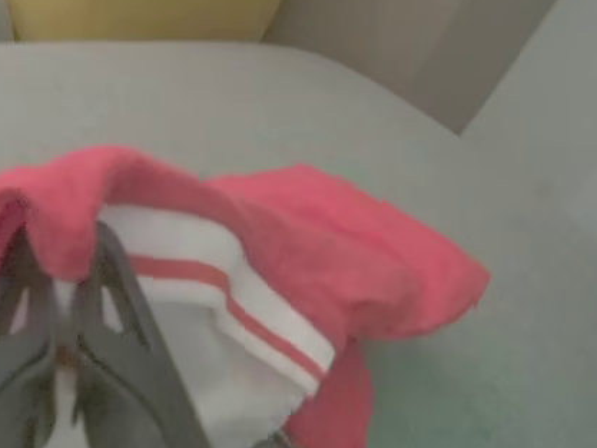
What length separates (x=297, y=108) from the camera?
1.916ft

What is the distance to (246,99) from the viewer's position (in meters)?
0.553

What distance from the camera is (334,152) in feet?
1.774

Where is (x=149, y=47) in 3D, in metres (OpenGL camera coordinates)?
(-0.117, 0.145, -0.567)

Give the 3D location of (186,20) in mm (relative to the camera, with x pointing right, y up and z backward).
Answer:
(-114, 217, -743)

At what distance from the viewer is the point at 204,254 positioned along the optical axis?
0.151 metres

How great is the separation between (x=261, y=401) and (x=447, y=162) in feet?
1.576

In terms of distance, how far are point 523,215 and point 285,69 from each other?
0.742 feet

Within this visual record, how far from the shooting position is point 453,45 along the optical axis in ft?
2.726

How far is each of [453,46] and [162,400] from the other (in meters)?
0.803

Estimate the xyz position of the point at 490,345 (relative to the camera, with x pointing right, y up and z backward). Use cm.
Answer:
(10.0, -6.6, -44.1)

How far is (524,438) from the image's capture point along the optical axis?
0.396 metres

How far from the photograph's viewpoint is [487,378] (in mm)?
416

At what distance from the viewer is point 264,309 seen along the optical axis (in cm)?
18.1

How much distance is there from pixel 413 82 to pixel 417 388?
1.683 feet

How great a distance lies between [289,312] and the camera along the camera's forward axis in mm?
190

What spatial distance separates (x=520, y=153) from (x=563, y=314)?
480 millimetres
